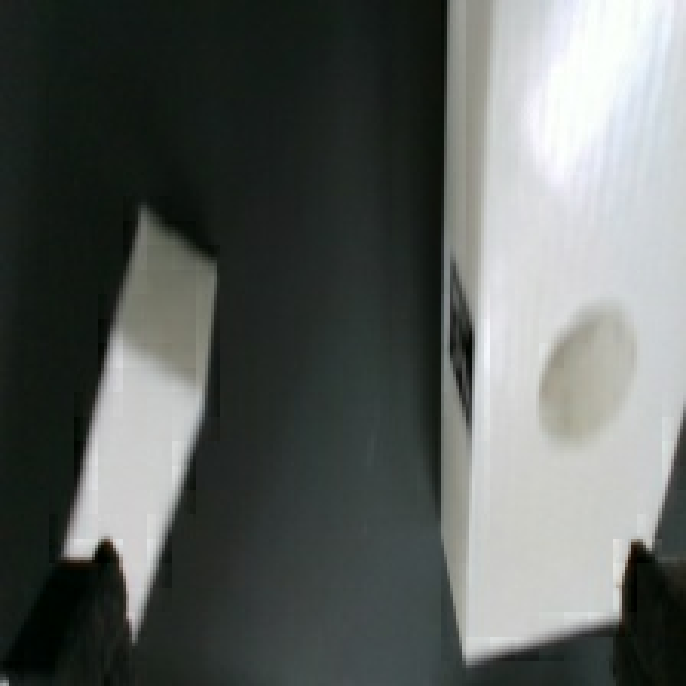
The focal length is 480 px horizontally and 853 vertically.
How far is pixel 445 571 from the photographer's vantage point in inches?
7.40

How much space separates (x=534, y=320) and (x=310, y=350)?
0.210ft

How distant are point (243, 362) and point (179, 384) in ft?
0.116

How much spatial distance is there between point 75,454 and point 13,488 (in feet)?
0.070

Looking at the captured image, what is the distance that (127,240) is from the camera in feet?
0.422

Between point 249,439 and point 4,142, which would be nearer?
point 4,142

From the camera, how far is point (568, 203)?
4.21 inches

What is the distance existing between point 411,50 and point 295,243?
0.042m

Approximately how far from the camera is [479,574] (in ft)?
0.473

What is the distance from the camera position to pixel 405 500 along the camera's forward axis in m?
0.173

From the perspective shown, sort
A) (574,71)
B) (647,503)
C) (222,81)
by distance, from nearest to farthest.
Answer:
1. (574,71)
2. (222,81)
3. (647,503)

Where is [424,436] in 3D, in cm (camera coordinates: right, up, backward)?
(2.6, -1.9, -16.3)

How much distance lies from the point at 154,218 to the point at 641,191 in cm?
11.8

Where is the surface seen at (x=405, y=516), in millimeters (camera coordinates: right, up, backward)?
(21, -36, -175)

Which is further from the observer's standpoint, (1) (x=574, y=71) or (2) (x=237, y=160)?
(2) (x=237, y=160)

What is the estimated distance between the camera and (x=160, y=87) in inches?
4.61

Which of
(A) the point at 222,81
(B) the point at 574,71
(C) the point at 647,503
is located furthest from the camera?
(C) the point at 647,503

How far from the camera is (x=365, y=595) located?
187 millimetres

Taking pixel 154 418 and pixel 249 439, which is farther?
pixel 249 439

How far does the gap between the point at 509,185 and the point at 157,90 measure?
8.3 cm

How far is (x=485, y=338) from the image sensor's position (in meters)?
0.117

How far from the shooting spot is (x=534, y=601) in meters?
0.151

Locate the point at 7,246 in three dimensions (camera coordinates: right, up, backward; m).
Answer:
(-0.088, 0.013, -0.126)
